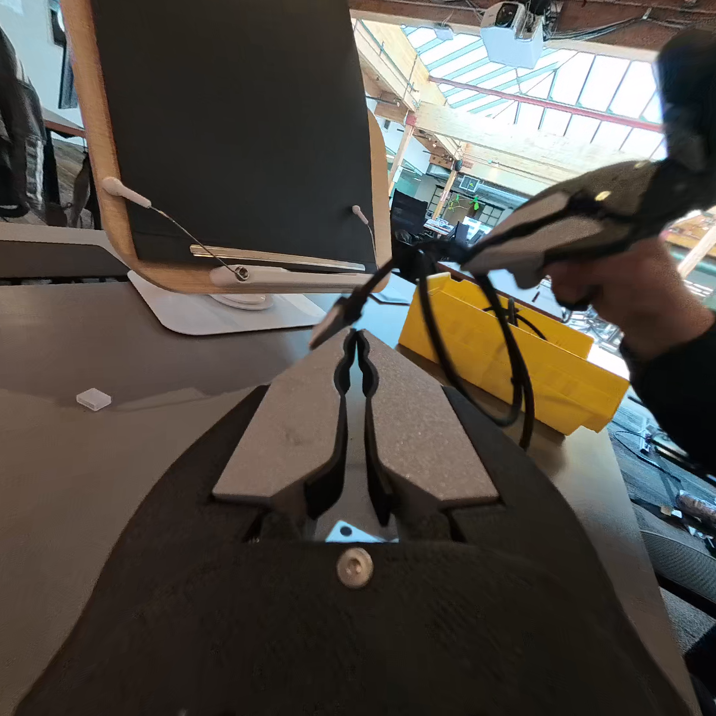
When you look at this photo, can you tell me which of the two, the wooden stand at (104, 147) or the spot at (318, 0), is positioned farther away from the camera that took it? the spot at (318, 0)
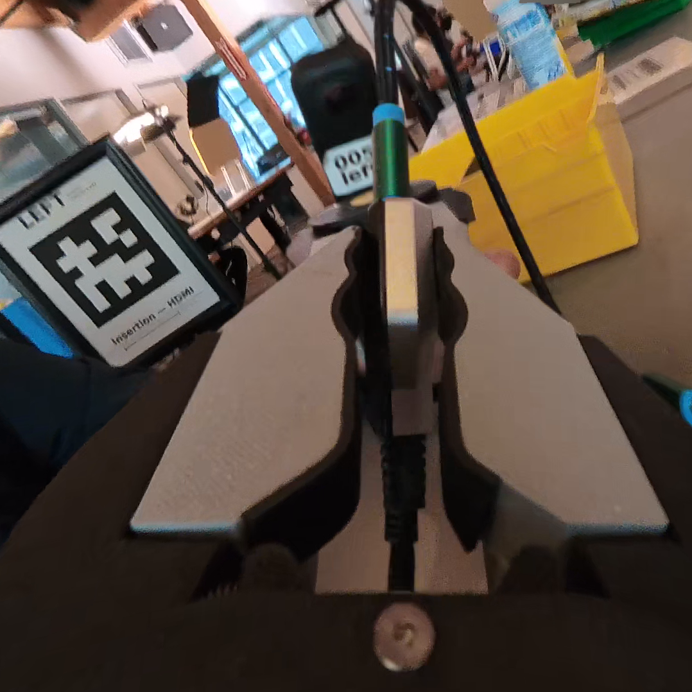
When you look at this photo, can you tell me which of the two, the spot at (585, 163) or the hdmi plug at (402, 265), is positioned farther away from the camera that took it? the spot at (585, 163)
